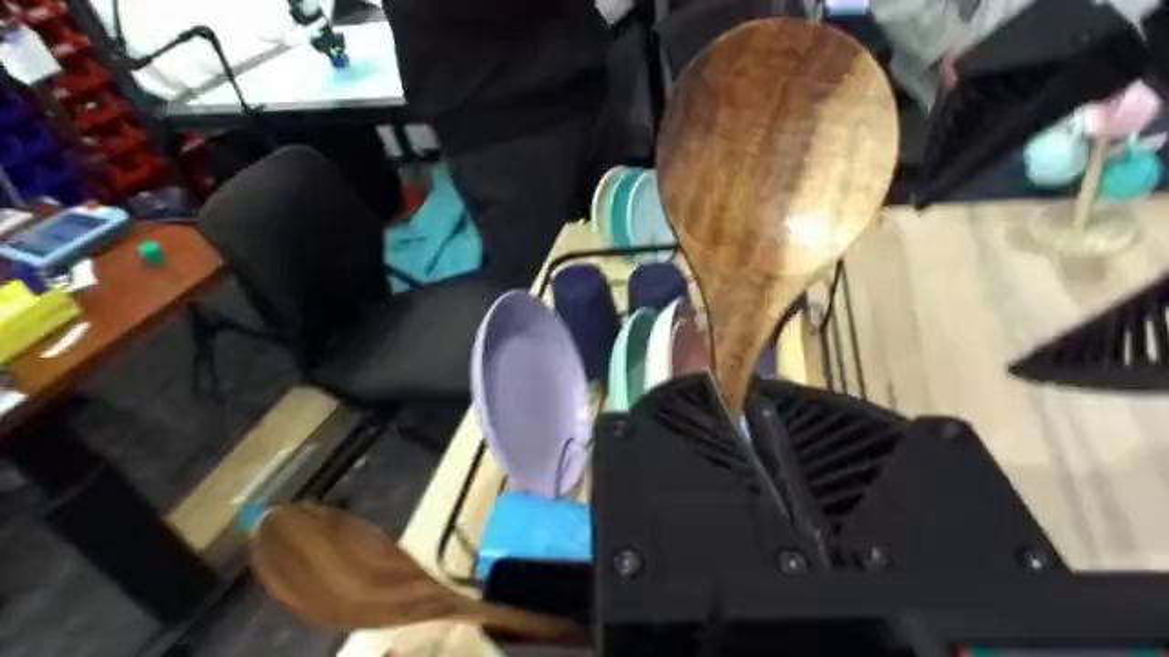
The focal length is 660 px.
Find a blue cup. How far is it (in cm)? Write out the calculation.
Position in the image: (581, 300)
Edges: (570, 330), (614, 309)
Apparent size = sqrt((614 - 570)^2 + (330 - 309)^2) = 49 px
Physical size ≈ 4.8 cm
Depth = focal length * physical size / apparent size = 660 * 4.8 / 49 = 64.7 cm
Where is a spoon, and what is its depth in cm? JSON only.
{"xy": [777, 139], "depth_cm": 19.6}
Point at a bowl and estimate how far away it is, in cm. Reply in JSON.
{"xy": [530, 384], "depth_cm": 58.6}
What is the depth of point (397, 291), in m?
1.968
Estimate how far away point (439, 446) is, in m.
1.674
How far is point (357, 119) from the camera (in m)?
1.766
